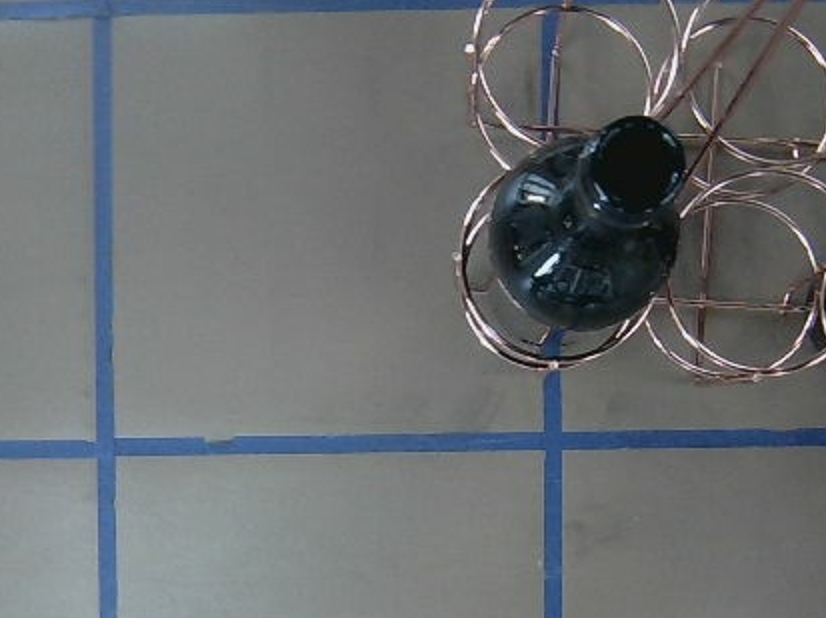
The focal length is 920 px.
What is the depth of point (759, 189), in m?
0.492
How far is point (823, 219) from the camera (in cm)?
49.1
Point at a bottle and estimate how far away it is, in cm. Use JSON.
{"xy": [617, 217], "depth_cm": 25.1}
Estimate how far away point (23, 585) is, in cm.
50.7
